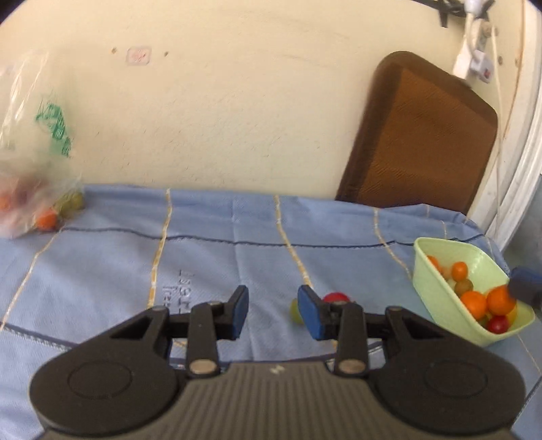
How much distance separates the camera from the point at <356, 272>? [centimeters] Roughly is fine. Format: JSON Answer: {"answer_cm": 29}
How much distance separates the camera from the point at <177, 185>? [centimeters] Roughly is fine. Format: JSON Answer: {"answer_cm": 35}
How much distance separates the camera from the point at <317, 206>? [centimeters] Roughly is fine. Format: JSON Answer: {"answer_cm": 38}
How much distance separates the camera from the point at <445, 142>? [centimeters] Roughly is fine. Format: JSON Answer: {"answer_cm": 36}
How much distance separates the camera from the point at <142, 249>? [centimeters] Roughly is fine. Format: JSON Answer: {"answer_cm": 25}
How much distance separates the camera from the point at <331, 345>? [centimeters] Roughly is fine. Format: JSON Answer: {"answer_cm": 20}
